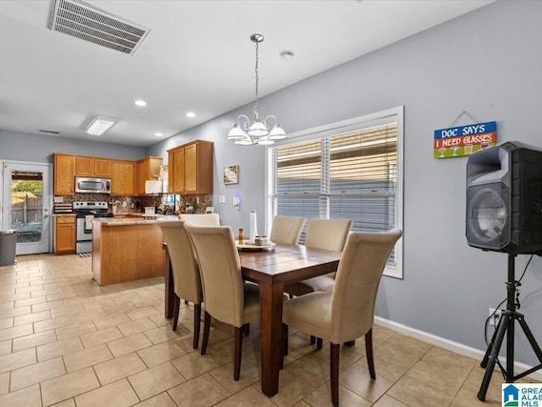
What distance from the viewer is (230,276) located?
75.8 inches

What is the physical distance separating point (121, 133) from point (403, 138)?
19.2 feet

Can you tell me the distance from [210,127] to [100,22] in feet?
9.51

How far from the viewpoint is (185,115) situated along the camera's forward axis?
5059 millimetres

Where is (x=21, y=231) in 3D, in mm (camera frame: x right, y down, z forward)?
(-5415, 599, 6158)

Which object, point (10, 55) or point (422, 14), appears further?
point (10, 55)

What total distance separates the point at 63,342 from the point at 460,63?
12.9 feet

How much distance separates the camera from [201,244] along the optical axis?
1992 millimetres

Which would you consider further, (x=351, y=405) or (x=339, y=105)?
(x=339, y=105)

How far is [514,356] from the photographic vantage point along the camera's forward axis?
221cm

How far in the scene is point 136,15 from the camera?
2348mm

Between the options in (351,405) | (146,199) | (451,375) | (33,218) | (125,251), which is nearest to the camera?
(351,405)

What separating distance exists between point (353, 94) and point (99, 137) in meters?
6.15

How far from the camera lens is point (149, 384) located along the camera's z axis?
1849mm

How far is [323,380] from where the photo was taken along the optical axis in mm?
1964

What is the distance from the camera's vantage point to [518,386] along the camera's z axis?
1.90 metres

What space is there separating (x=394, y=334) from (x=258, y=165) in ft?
8.73

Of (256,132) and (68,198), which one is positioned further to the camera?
(68,198)

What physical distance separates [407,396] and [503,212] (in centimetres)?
124

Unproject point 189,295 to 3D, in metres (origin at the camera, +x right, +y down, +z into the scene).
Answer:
(-0.68, 0.76, 2.43)

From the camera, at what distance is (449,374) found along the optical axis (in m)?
2.10

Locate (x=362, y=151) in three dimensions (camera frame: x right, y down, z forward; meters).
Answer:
(0.97, -0.56, 3.18)

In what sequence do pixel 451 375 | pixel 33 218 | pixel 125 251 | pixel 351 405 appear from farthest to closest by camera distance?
pixel 33 218, pixel 125 251, pixel 451 375, pixel 351 405
